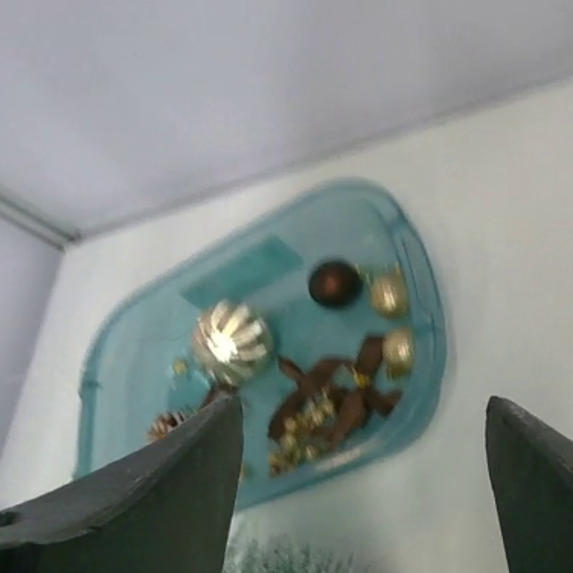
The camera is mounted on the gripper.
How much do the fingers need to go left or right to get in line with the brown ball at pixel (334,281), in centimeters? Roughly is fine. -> Left by 2 cm.
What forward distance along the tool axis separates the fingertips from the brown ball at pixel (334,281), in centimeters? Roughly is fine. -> 30 cm.
